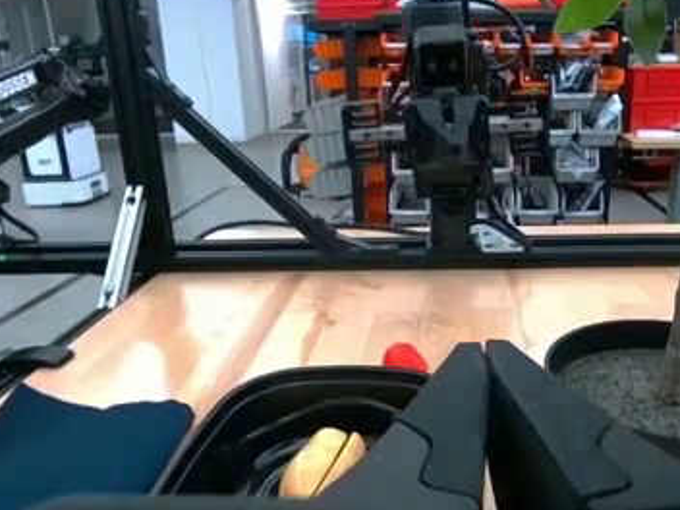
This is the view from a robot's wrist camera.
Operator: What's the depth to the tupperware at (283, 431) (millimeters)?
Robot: 409 mm
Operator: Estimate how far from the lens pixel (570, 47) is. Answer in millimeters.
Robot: 2133 mm
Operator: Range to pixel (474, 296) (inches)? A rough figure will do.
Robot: 25 in
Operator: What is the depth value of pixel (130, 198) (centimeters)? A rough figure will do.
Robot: 75 cm
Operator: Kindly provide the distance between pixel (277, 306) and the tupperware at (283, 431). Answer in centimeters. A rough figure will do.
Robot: 25 cm
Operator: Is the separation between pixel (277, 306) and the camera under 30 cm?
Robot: no
